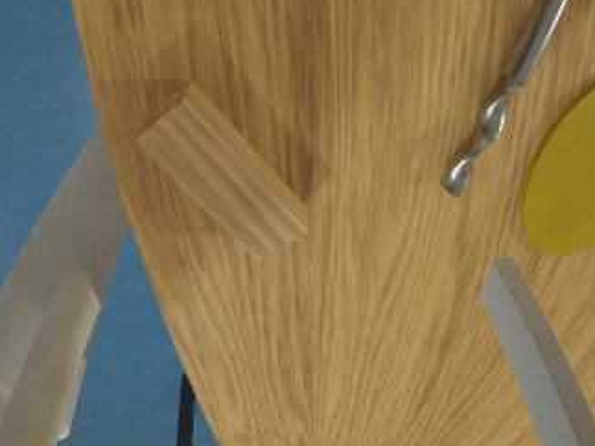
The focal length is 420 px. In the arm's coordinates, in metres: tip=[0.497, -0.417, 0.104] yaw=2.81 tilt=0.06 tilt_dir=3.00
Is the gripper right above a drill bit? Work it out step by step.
Drill bit: at (514, 78)
Going straight down, the gripper lands at: (277, 173)
Error right in the image: about 0.083 m
Error up in the image: about 0.039 m
Image right, in the arm's axes = (cos(yaw), sin(yaw)) = (cos(2.81), sin(2.81)) = (-0.946, 0.326)
Image up, in the arm's axes = (-sin(yaw), cos(yaw)) = (-0.326, -0.946)
Move = error right * image right + error up * image up = 0.083 * (-0.946, 0.326) + 0.039 * (-0.326, -0.946) = (-0.091, -0.010) m
Goal = tip + move = (0.497, -0.417) + (-0.091, -0.010) = (0.406, -0.427) m
Length of the move = sqrt((-0.091)^2 + (-0.010)^2) = 0.092 m
Lined up (within 0.02 m)? 0.092 >= 0.02, so no
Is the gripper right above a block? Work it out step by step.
Block: at (221, 172)
Going straight down, the gripper lands at: (277, 173)
Error right in the image: about -0.019 m
Error up in the image: about 0.012 m
Image right, in the arm's axes = (cos(yaw), sin(yaw)) = (cos(2.81), sin(2.81)) = (-0.946, 0.326)
Image up, in the arm's axes = (-sin(yaw), cos(yaw)) = (-0.326, -0.946)
Move = error right * image right + error up * image up = -0.019 * (-0.946, 0.326) + 0.012 * (-0.326, -0.946) = (0.014, -0.018) m
Goal = tip + move = (0.497, -0.417) + (0.014, -0.018) = (0.511, -0.435) m
Length of the move = sqrt(0.014^2 + (-0.018)^2) = 0.023 m
Lined up (within 0.02 m)? 0.023 >= 0.02, so no
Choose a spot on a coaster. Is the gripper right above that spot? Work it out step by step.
Coaster: at (594, 164)
Going straight down, the gripper lands at: (277, 173)
Error right in the image: about 0.148 m
Error up in the image: about -0.003 m
Image right, in the arm's axes = (cos(yaw), sin(yaw)) = (cos(2.81), sin(2.81)) = (-0.946, 0.326)
Image up, in the arm's axes = (-sin(yaw), cos(yaw)) = (-0.326, -0.946)
Move = error right * image right + error up * image up = 0.148 * (-0.946, 0.326) + (-0.003) * (-0.326, -0.946) = (-0.139, 0.051) m
Goal = tip + move = (0.497, -0.417) + (-0.139, 0.051) = (0.358, -0.366) m
Length of the move = sqrt((-0.139)^2 + 0.051^2) = 0.148 m
Lined up (within 0.02 m)? 0.148 >= 0.02, so no
